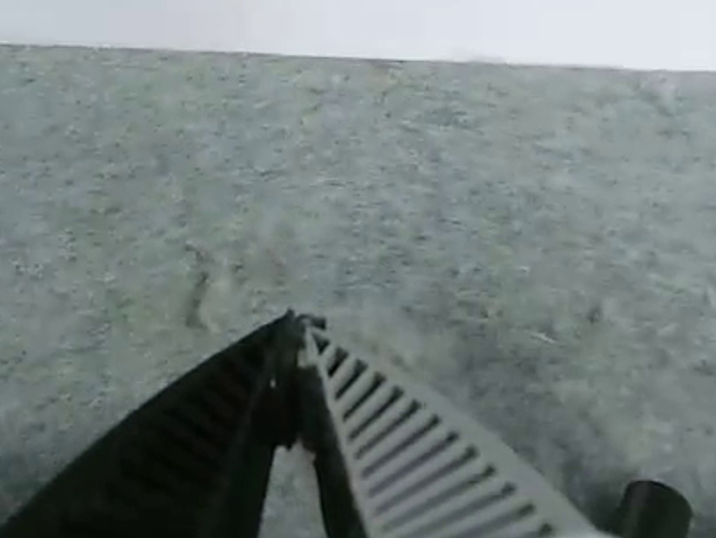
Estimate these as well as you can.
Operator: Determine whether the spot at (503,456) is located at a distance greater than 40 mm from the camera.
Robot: Yes.
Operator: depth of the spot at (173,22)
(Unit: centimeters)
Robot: 44 cm.
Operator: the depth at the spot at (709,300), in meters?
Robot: I'd say 0.30 m.
